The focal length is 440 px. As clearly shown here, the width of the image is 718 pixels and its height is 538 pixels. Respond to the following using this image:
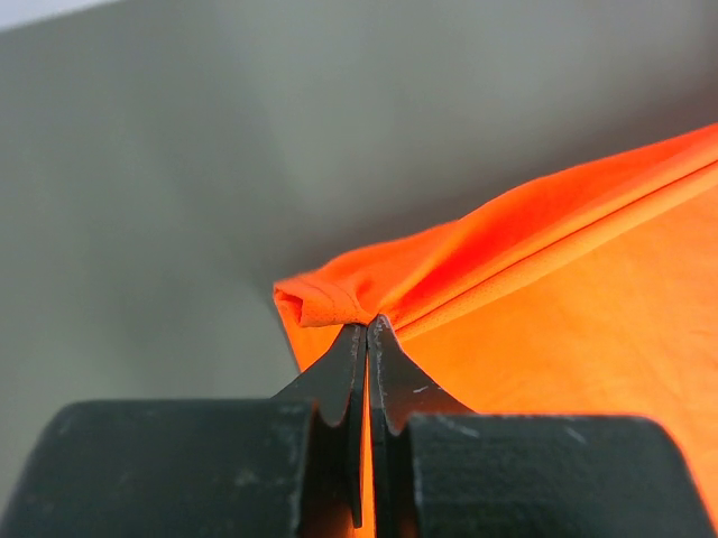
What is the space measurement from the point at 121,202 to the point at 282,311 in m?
0.11

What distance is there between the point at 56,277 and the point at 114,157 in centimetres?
7.5

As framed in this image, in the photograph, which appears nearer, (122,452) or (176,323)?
(122,452)

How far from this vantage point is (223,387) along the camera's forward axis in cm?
25.5

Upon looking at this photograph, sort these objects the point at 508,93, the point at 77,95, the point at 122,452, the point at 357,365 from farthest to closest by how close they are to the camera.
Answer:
the point at 508,93 > the point at 77,95 > the point at 357,365 > the point at 122,452

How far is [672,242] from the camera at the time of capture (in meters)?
0.29

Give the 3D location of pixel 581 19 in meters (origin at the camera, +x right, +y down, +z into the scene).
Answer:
(0.147, -0.170, 0.293)

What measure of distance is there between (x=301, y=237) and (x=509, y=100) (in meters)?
0.16

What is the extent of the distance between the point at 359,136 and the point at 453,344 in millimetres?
141

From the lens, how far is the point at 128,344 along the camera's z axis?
248mm

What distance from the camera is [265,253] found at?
0.26 metres

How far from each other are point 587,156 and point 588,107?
0.03 meters

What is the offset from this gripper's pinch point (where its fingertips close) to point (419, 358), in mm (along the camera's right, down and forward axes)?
(32, 34, 116)

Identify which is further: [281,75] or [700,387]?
[700,387]

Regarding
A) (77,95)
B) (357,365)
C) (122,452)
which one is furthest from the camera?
(77,95)

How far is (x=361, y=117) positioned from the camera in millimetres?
270

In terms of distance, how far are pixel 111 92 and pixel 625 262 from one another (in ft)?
1.10

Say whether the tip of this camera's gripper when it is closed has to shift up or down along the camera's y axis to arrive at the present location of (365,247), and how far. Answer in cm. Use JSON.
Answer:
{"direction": "up", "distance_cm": 3.3}

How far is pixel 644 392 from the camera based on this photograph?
0.29 metres

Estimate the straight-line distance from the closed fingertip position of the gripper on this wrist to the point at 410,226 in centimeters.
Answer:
13.4

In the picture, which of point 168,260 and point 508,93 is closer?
point 168,260

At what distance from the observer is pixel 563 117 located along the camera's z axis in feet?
0.95

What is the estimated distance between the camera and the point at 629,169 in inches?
9.83

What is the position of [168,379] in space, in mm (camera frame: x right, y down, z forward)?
(-113, 63, 251)

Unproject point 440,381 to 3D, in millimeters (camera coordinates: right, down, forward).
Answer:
(47, 69, 271)

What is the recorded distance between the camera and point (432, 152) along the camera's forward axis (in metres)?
0.28

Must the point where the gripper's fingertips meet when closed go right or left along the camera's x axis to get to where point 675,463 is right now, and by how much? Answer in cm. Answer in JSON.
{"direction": "right", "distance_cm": 2.2}
